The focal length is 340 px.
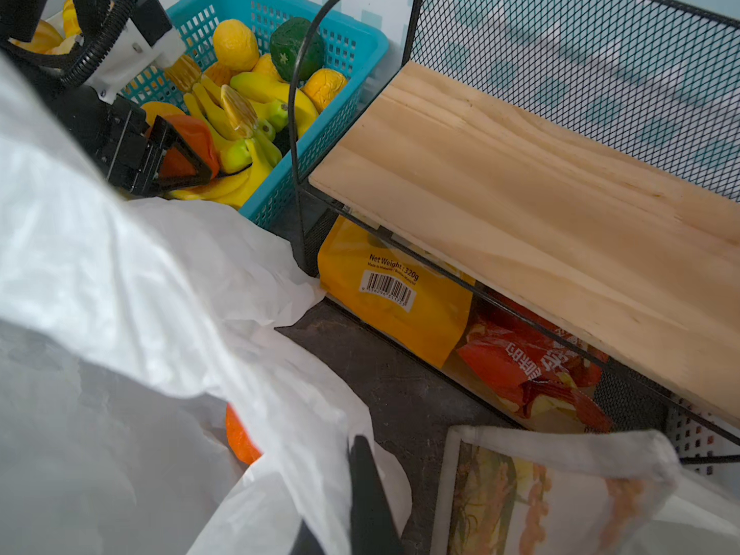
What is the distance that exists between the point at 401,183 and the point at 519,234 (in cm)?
8.2

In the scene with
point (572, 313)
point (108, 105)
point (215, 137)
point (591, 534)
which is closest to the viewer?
point (591, 534)

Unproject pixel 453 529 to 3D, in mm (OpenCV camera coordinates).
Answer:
(58, 165, 251)

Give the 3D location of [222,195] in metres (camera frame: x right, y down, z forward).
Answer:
(-0.160, -0.084, 0.361)

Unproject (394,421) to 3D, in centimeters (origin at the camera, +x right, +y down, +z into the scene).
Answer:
(2.2, 12.5, 32.7)

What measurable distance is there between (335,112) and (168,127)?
0.159 meters

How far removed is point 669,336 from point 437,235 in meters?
0.137

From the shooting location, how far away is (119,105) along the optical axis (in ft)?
0.853

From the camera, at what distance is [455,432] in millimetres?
318

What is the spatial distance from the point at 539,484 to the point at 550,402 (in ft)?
0.324

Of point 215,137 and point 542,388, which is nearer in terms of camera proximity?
point 542,388

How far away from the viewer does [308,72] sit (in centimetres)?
43.3

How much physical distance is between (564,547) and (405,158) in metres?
0.212

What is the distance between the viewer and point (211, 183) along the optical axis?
362 mm

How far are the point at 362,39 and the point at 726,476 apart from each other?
19.55 inches

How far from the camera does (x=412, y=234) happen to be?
0.715 feet

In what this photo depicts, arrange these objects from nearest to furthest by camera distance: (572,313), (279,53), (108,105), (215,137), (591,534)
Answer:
(591,534)
(572,313)
(108,105)
(215,137)
(279,53)

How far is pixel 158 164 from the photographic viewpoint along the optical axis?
29.1 cm

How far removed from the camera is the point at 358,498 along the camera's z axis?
0.224 feet

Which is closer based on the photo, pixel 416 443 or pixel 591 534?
pixel 591 534

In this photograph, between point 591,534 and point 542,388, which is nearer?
point 591,534

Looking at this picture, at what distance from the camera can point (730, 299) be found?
0.218 m

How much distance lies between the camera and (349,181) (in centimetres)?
23.2
